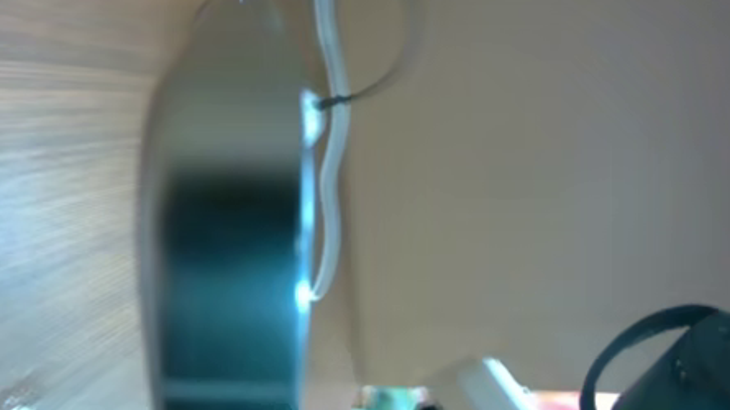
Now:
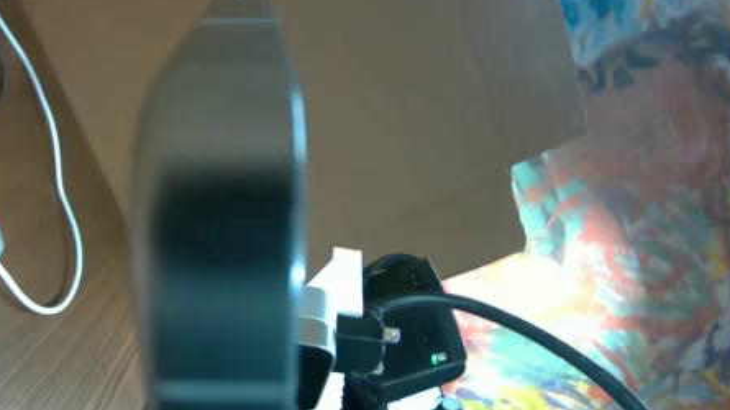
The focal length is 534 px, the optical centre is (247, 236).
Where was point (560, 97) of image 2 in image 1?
out of view
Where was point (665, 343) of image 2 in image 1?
out of view
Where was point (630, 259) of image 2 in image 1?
out of view
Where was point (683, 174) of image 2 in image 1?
out of view
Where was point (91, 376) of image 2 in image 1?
[316, 369]
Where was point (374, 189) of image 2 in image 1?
[642, 277]
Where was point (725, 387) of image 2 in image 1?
out of view
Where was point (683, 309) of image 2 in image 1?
out of view
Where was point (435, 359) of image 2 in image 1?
moved
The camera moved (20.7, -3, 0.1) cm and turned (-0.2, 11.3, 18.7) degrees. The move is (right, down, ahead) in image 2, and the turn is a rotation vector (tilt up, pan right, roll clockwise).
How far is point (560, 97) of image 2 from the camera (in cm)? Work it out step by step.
Same point in image 1: out of view, so can't triangulate
Depth by eye ≈ 83.4 cm
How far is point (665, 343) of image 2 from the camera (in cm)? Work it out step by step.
Same point in image 1: out of view, so can't triangulate
Depth by eye ≈ 238.4 cm
